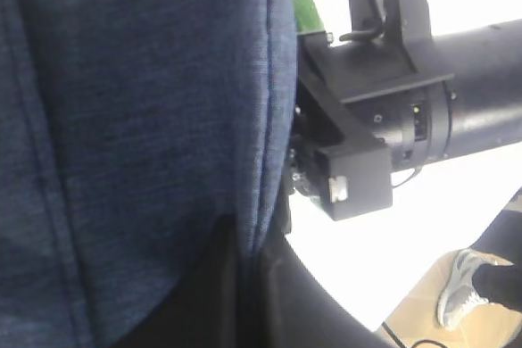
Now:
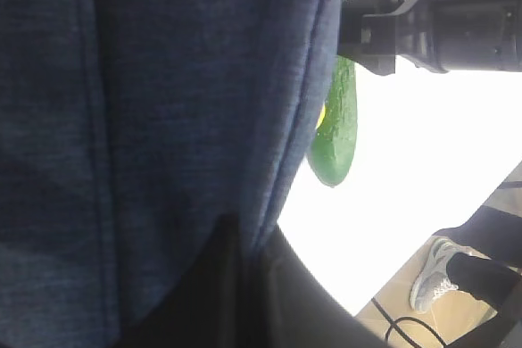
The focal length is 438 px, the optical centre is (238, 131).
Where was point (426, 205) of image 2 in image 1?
[437, 216]
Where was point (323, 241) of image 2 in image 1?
[325, 260]
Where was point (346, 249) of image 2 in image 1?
[352, 268]
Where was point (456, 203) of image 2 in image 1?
[471, 212]
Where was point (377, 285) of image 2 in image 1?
[390, 306]
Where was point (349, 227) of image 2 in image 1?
[353, 244]
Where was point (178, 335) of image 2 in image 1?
on the gripper
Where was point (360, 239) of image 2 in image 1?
[366, 256]
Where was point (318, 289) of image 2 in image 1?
on the gripper
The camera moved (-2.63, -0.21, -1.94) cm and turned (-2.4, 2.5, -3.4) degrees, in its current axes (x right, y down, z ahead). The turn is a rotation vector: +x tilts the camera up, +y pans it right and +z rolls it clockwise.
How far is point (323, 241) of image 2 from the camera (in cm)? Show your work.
Match in image 1: (325, 260)
Lens distortion: small
With the camera's turn undone = (325, 260) rotated by (2.4, -2.5, 3.4) degrees = (297, 244)
Shift in x = 297 − 323 = -26 px
Pixels from centre = 297 − 238 = 59 px
Depth = (focal length × move right − pixels from centre × move ahead) / shift = (438 × (-2.63) − 59 × (-1.94)) / (-26) = (-1151.94 − (-114.46)) / (-26) = -1037.48 / (-26) = 39.9 cm
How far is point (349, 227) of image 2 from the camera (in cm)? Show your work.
Match in image 1: (353, 244)
Lens distortion: small
With the camera's turn undone = (353, 244) rotated by (2.4, -2.5, 3.4) degrees = (326, 230)
Shift in x = 326 − 349 = -23 px
Pixels from centre = 326 − 238 = 88 px
Depth = (focal length × move right − pixels from centre × move ahead) / shift = (438 × (-2.63) − 88 × (-1.94)) / (-23) = (-1151.94 − (-170.72)) / (-23) = -981.22 / (-23) = 42.7 cm
